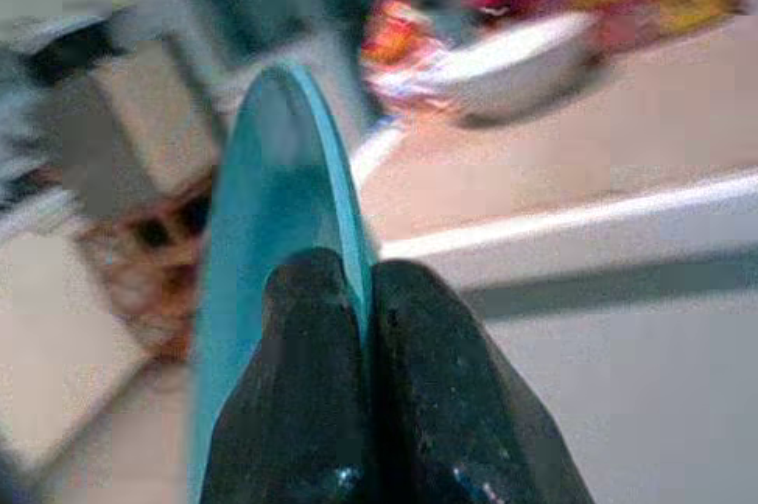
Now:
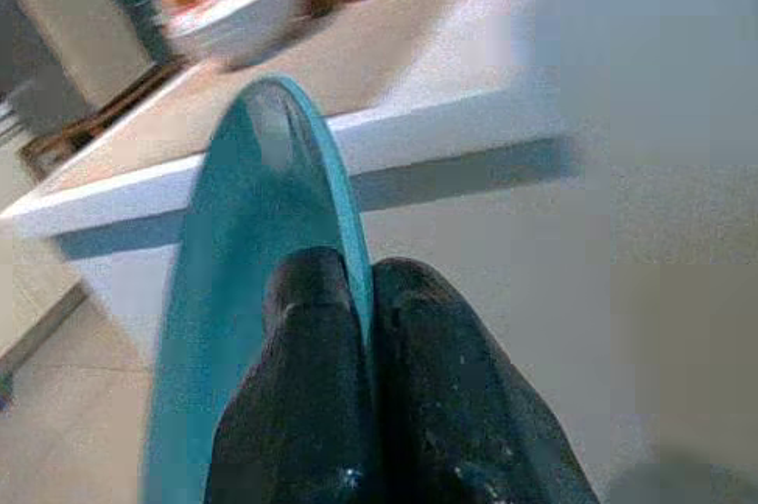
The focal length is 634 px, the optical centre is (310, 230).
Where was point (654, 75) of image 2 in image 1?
out of view
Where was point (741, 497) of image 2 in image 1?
out of view
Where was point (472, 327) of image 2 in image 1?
on the gripper
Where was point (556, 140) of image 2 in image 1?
out of view
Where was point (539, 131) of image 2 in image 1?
out of view
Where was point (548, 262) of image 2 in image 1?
out of view
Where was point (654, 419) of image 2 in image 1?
out of view
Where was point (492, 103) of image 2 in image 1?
out of view
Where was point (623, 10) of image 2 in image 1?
out of view
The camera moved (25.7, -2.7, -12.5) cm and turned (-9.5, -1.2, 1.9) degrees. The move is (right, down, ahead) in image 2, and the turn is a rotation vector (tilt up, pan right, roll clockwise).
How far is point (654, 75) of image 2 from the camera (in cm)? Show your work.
In image 1: out of view, so can't triangulate
Depth by eye ≈ 26.0 cm
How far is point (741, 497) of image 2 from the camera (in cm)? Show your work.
In image 1: out of view, so can't triangulate
Depth by eye ≈ 40.8 cm
